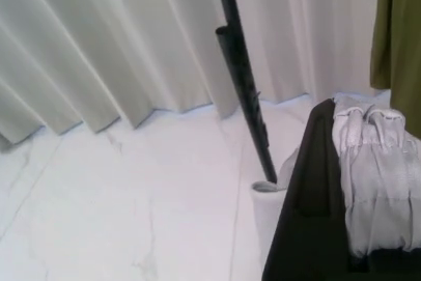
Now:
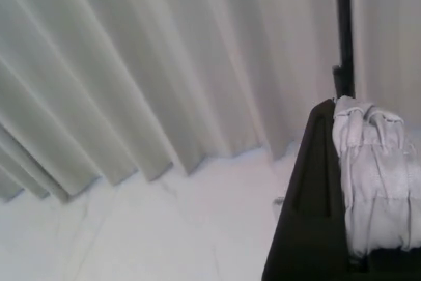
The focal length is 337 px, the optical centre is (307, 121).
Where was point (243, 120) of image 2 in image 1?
[190, 77]
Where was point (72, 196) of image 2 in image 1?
[13, 144]
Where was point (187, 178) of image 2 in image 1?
[134, 132]
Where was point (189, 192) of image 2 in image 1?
[133, 146]
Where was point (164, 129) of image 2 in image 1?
[104, 81]
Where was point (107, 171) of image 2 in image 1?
[50, 121]
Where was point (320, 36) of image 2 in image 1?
out of view
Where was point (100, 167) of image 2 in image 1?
[42, 118]
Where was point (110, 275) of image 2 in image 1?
[46, 224]
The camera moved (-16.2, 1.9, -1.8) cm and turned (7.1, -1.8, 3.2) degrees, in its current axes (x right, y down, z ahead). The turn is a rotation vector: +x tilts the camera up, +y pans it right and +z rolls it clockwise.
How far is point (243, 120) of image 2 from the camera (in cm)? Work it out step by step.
Same point in image 1: (190, 77)
Lens distortion: small
Without the rotation = (190, 77) rotated by (-7.1, 1.8, -3.2) degrees = (201, 125)
Disparity in x = 201 - 243 = -42 px
Pixels from centre = 201 - 307 = -106 px
Depth = (focal length * move right - pixels from centre * move ahead) / disparity = (337 * (-16.2) - (-106) * (-1.8)) / (-42) = (-5459.4 - 190.8) / (-42) = -5650.2 / (-42) = 134.5 cm
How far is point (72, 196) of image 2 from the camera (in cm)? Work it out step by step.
Same point in image 1: (13, 144)
Lens distortion: small
Without the rotation = (13, 144) rotated by (-7.1, 1.8, -3.2) degrees = (29, 201)
Disparity in x = 29 - 72 = -43 px
Pixels from centre = 29 - 307 = -278 px
Depth = (focal length * move right - pixels from centre * move ahead) / disparity = (337 * (-16.2) - (-278) * (-1.8)) / (-43) = (-5459.4 - 500.4) / (-43) = -5959.8 / (-43) = 138.6 cm
